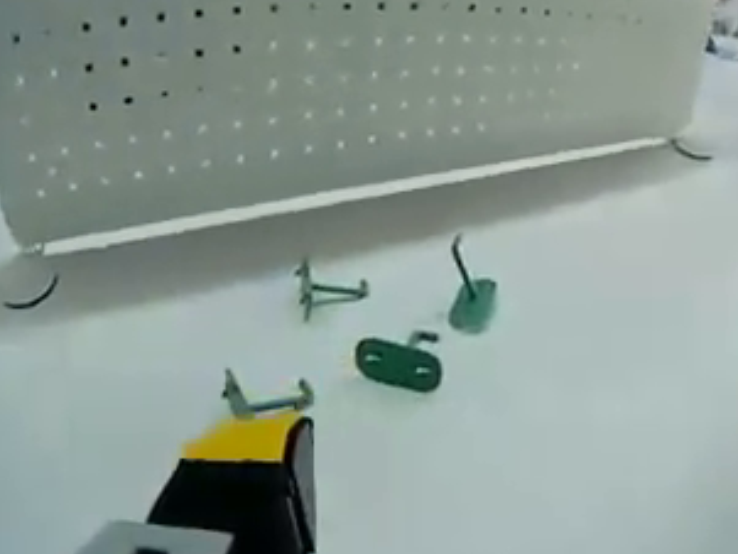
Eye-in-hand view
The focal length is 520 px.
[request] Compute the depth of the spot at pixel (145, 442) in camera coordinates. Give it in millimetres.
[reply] 232 millimetres from the camera.
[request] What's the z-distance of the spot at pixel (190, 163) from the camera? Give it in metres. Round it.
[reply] Somewhere near 0.35 metres.
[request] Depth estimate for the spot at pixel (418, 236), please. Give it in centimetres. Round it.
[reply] The spot at pixel (418, 236) sits about 38 centimetres away.
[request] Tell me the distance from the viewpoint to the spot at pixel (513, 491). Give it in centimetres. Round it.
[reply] I'd say 21 centimetres.
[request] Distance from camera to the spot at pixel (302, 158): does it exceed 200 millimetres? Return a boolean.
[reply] true
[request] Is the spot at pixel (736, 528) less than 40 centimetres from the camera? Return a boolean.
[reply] true
